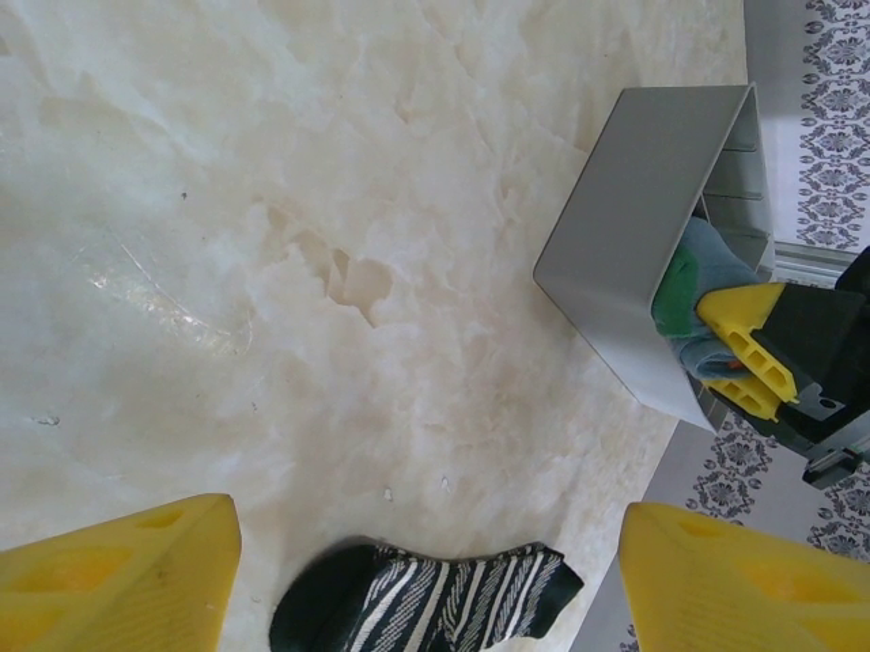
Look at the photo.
(1) Which arrow key, left or right, moves a cursor on this image from the black-and-white striped fabric sock seen at [422, 598] toward the blue-grey knitted sock seen at [707, 258]?
Solution: right
(2) If this photo were rotated 180 degrees, which would then sit nearer the bottom edge, the blue-grey knitted sock seen at [707, 258] or the black-and-white striped fabric sock seen at [422, 598]?
Solution: the blue-grey knitted sock
(3) Scanning the photo from left to right, which object comes up first: the black-and-white striped fabric sock seen at [422, 598] or the blue-grey knitted sock seen at [707, 258]?
Solution: the black-and-white striped fabric sock
(4) If you slide a card upward over the picture from the bottom, which of the blue-grey knitted sock seen at [707, 258] or the black-and-white striped fabric sock seen at [422, 598] disappears sooner?
Solution: the black-and-white striped fabric sock
